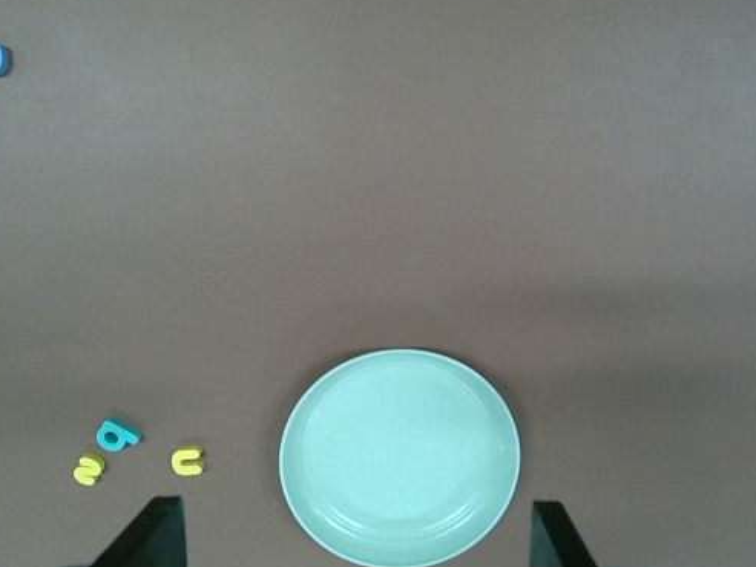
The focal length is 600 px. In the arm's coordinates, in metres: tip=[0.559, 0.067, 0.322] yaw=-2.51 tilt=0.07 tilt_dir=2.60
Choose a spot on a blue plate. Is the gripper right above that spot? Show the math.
Blue plate: at (401, 455)
Where the gripper would land: (373, 300)
Error right in the picture ≈ 0.020 m
Error up in the picture ≈ -0.137 m
Picture right, in the arm's axes = (cos(yaw), sin(yaw)) = (cos(-2.51), sin(-2.51)) = (-0.807, -0.590)
Picture up, in the arm's axes = (-sin(yaw), cos(yaw)) = (0.590, -0.807)
Move = error right * picture right + error up * picture up = 0.020 * (-0.807, -0.590) + (-0.137) * (0.590, -0.807) = (-0.097, 0.099) m
Target = tip + move = (0.559, 0.067) + (-0.097, 0.099) = (0.462, 0.166) m
Distance to move = sqrt((-0.097)^2 + 0.099^2) = 0.139 m
Lined up (within 0.02 m)? 0.139 >= 0.02, so no
